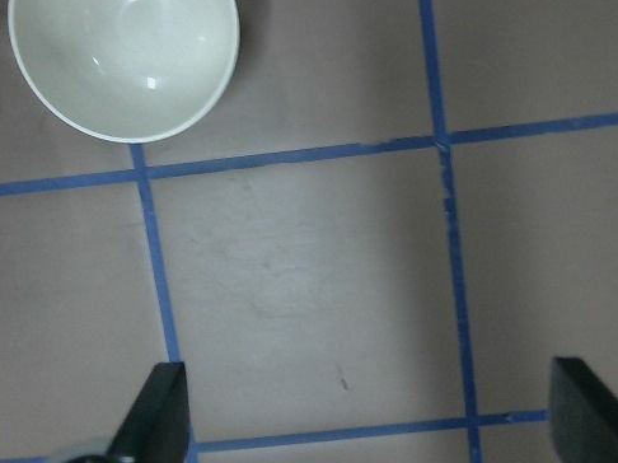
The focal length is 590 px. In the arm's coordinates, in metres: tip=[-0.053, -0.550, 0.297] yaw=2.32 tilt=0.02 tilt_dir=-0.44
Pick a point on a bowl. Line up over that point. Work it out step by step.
Bowl: pixel (125, 23)
Spot straight below the gripper: (343, 186)
Error right in the image ~ -0.164 m
Error up in the image ~ 0.131 m
Image right, in the arm's axes = (cos(yaw), sin(yaw)) = (cos(2.32), sin(2.32)) = (-0.681, 0.732)
Image up, in the arm's axes = (-sin(yaw), cos(yaw)) = (-0.732, -0.681)
Move = error right * image right + error up * image up = -0.164 * (-0.681, 0.732) + 0.131 * (-0.732, -0.681) = (0.016, -0.209) m
Target = tip + move = (-0.053, -0.550) + (0.016, -0.209) = (-0.037, -0.759) m
Distance to move = sqrt(0.016**2 + (-0.209)**2) = 0.210 m
Lined up already (within 0.02 m)? 0.210 >= 0.02, so no
